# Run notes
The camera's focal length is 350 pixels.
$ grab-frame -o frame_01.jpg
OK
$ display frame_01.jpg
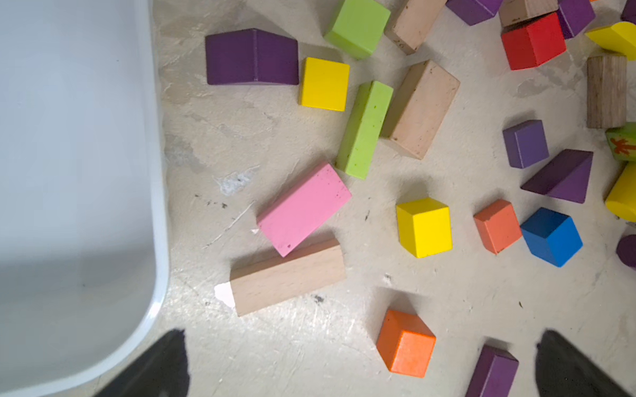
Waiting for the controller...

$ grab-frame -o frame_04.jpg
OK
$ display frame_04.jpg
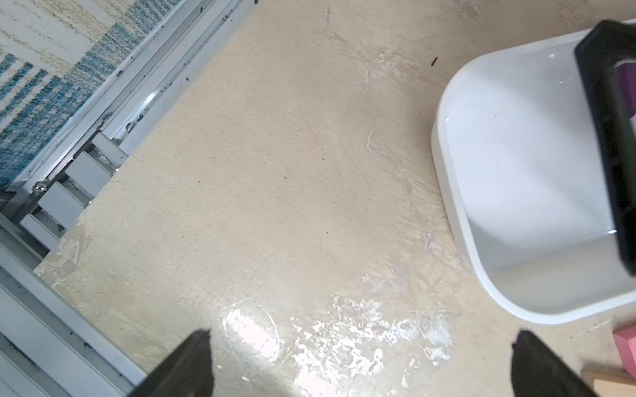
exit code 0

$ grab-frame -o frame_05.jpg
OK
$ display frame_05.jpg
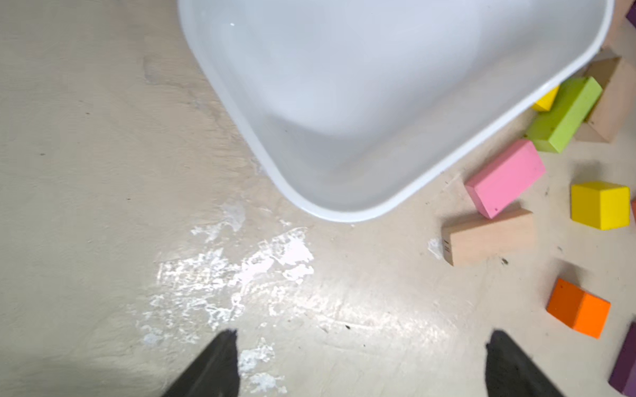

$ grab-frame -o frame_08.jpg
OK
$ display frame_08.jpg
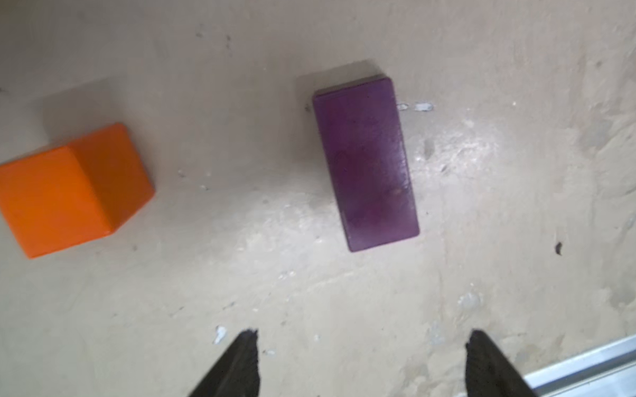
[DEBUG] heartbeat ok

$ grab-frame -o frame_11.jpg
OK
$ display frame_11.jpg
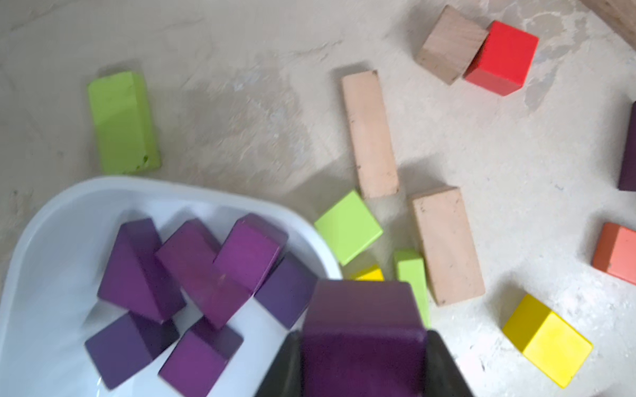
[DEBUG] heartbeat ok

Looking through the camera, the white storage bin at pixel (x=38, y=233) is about 7.5 inches away.
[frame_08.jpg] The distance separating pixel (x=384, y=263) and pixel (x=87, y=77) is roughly 5.2 inches.
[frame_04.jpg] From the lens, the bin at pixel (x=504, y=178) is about 10.6 inches away.
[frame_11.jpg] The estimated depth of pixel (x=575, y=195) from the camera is 8.4 inches.
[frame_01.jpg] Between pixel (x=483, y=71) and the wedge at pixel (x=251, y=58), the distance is 7.0 inches.
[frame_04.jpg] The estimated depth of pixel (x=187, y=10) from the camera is 12.8 inches.
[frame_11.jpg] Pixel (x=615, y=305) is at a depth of 8.5 inches.
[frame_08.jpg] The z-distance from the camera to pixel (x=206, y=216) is 6.0 inches.
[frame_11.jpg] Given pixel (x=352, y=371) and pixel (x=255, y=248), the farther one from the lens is pixel (x=255, y=248).
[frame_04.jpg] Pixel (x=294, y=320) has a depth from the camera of 11.1 inches.
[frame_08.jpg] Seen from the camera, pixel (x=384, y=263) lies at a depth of 6.2 inches.
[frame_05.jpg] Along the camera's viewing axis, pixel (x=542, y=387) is 2.8 inches out.
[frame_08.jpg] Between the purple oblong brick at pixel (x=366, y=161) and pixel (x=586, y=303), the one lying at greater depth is pixel (x=586, y=303).
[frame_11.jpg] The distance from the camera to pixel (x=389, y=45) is 8.7 inches.
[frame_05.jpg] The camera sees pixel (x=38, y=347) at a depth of 9.9 inches.
